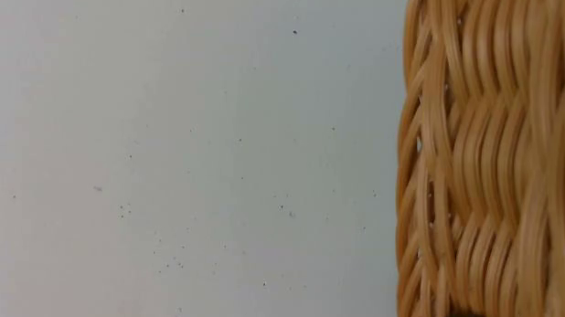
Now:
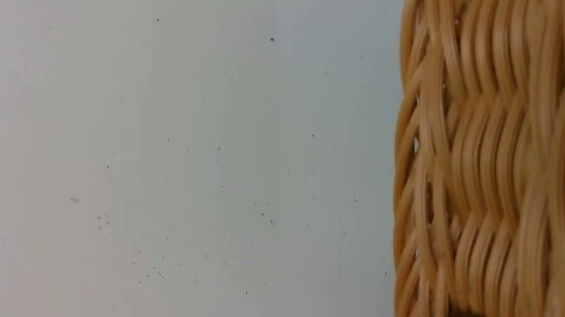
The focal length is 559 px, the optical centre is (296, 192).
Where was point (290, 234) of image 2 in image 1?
[308, 228]
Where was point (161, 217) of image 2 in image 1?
[181, 208]
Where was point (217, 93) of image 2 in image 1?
[238, 86]
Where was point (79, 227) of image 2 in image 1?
[101, 216]
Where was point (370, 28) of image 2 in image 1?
[391, 23]
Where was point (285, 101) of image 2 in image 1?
[305, 95]
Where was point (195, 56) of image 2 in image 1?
[217, 48]
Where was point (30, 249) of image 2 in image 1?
[53, 237]
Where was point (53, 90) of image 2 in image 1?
[78, 80]
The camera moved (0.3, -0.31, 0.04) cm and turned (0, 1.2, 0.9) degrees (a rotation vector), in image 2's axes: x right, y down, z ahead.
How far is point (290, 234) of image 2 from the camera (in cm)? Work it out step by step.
In image 1: (308, 228)
Lens distortion: small
Without the rotation = (308, 228) rotated by (0, -1.2, -0.9) degrees = (297, 228)
Disparity in x = 297 - 290 = 7 px, too small to triangulate
Estimated depth ≈ 26.1 cm
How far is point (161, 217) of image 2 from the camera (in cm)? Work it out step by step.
In image 1: (181, 208)
Lens distortion: small
Without the rotation = (181, 208) rotated by (0, -1.2, -0.9) degrees = (169, 210)
Disparity in x = 169 - 161 = 8 px, too small to triangulate
Estimated depth ≈ 23.1 cm
